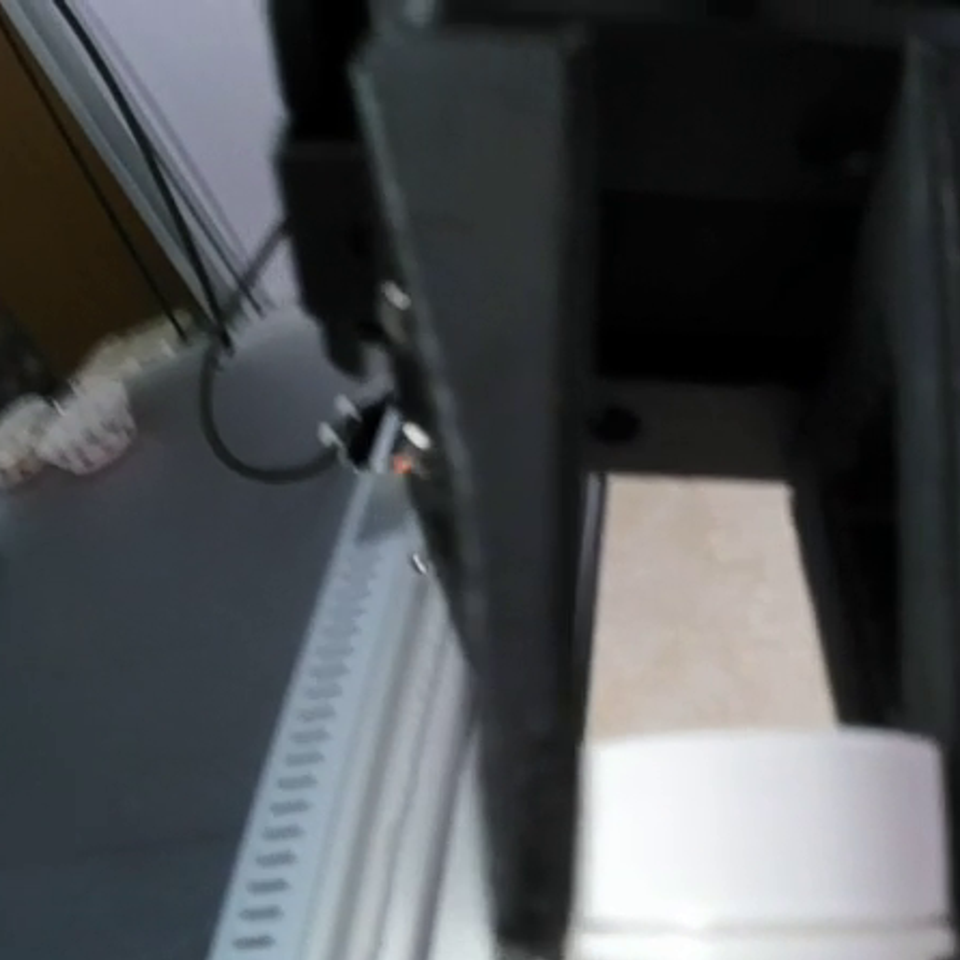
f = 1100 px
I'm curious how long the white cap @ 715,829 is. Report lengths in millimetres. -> 25 mm
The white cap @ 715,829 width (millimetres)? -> 13 mm
